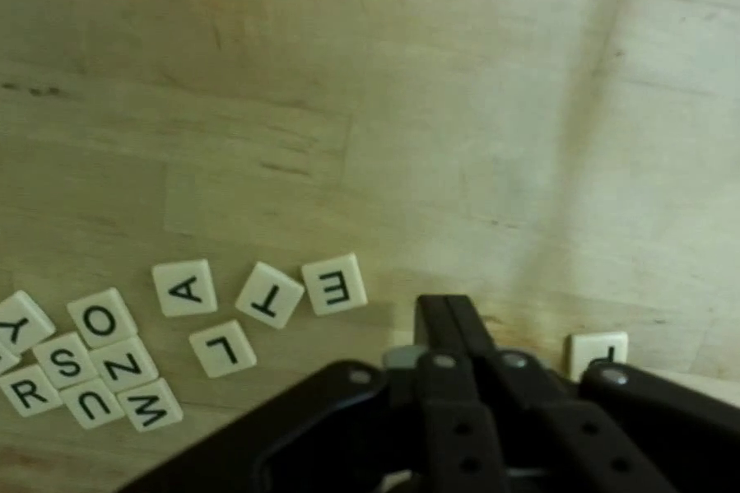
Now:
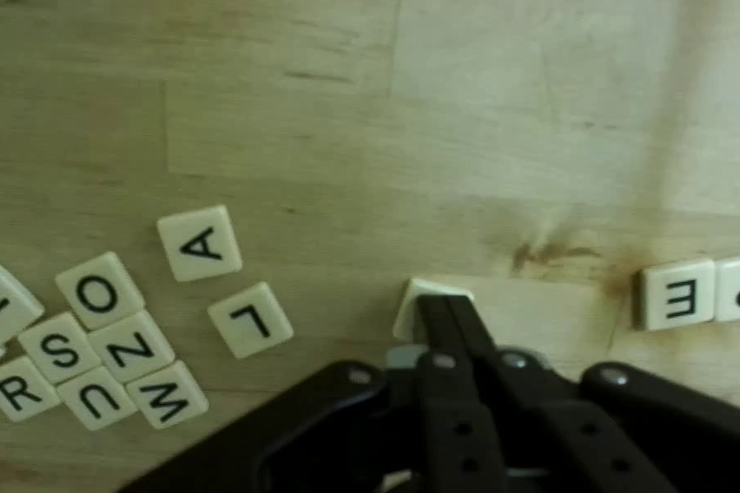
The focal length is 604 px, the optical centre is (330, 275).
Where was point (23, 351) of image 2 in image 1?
[35, 361]
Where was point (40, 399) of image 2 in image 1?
[46, 400]
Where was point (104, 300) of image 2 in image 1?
[105, 326]
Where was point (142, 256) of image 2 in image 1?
[138, 294]
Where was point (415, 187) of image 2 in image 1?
[357, 258]
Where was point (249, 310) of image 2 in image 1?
[222, 341]
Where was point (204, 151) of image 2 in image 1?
[193, 217]
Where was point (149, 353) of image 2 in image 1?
[137, 370]
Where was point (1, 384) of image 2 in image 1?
[15, 386]
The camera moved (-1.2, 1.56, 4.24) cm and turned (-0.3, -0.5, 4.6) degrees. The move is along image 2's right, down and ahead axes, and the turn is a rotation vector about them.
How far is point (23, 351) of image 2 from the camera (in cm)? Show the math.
Match in image 1: (35, 361)
Lens distortion: small
Corrected for the turn = (35, 361) rotated by (0.3, 0.5, -4.6) degrees = (49, 380)
Shift in y = 380 - 351 = 29 px
Pixels from centre = 380 - 275 = 105 px
Depth = (focal length · move down - pixels from centre · move ahead) / shift = (604 · 1.56 - 105 · 4.24) / 29 = (942.24 - 445.2) / 29 = 497.04 / 29 = 17.1 cm
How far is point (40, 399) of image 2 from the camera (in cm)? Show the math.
Match in image 1: (46, 400)
Lens distortion: small
Corrected for the turn = (46, 400) rotated by (0.3, 0.5, -4.6) degrees = (63, 418)
Shift in x = 63 - 40 = 23 px
Pixels from centre = 63 - 330 = -267 px
Depth = (focal length · move right - pixels from centre · move ahead) / shift = (604 · (-1.2) - (-267) · 4.24) / 23 = (-724.8 - (-1132.08)) / 23 = 407.28 / 23 = 17.7 cm
